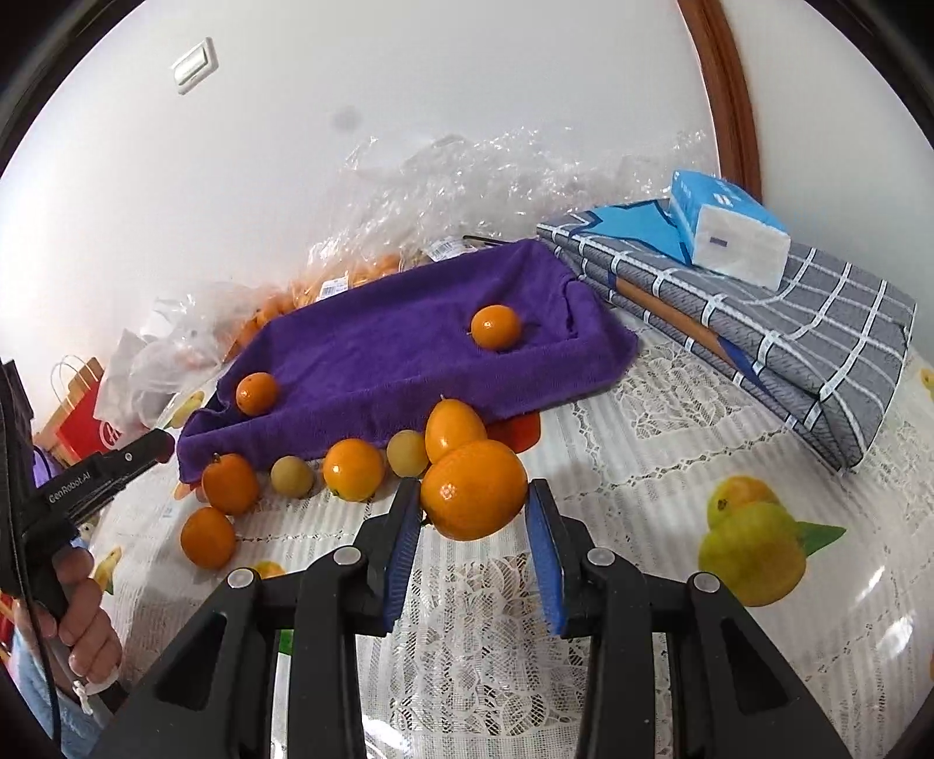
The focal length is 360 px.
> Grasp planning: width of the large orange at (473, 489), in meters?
0.034 meters
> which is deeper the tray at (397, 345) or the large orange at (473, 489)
the tray
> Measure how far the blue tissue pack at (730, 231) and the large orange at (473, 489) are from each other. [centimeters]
27.1 centimeters
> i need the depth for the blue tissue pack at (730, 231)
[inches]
8.0 inches
